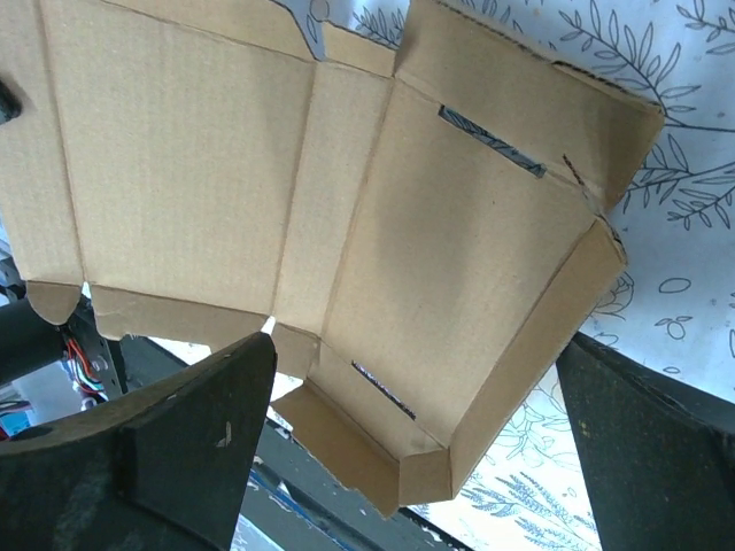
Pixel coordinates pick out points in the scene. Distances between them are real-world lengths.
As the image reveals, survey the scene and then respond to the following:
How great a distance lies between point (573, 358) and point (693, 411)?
5.1 cm

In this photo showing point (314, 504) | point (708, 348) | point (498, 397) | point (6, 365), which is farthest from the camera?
point (6, 365)

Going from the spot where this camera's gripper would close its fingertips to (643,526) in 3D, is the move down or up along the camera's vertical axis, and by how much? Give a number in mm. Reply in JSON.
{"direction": "down", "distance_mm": 27}

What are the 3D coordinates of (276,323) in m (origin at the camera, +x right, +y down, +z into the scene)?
(-0.041, 0.022, 0.233)

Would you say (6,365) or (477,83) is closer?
(477,83)

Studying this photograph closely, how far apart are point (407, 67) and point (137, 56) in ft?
0.29

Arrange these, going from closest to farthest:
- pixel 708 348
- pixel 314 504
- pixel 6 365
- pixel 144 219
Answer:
pixel 708 348 → pixel 144 219 → pixel 314 504 → pixel 6 365

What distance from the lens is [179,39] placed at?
16.5 cm

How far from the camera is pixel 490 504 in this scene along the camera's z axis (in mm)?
211

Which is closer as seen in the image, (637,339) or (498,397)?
(637,339)

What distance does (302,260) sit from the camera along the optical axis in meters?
0.21

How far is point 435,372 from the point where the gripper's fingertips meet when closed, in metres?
0.05

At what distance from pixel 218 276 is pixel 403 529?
0.538 feet

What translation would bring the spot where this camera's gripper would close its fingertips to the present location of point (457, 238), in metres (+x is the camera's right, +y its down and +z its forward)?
(0.016, -0.033, 0.017)

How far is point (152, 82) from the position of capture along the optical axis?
0.17 meters

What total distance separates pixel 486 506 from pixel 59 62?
0.23m

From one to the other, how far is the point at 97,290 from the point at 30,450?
6.92 inches

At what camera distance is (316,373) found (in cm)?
23.7

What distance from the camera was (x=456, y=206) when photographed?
16.2 cm

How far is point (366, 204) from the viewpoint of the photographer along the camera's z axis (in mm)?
189

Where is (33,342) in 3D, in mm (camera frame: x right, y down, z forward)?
(-283, 58, 450)

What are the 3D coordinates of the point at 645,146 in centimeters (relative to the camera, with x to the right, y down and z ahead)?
(7.1, -3.3, 12.0)

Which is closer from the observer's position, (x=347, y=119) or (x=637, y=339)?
(x=637, y=339)

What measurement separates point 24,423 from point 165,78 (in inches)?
32.09

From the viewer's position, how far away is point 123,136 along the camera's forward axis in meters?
0.18

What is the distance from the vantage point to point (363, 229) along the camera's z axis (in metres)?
0.19

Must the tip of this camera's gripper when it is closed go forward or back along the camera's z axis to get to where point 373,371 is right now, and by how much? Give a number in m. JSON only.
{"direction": "forward", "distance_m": 0.067}
